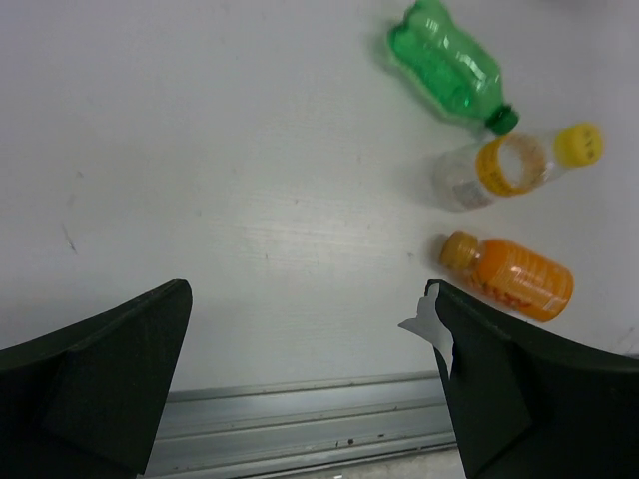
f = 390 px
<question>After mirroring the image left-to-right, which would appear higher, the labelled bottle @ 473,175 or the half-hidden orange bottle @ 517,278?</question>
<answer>the labelled bottle</answer>
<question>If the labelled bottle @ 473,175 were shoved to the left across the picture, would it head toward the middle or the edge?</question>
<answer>the middle</answer>
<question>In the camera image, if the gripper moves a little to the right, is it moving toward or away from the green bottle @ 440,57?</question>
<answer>toward</answer>
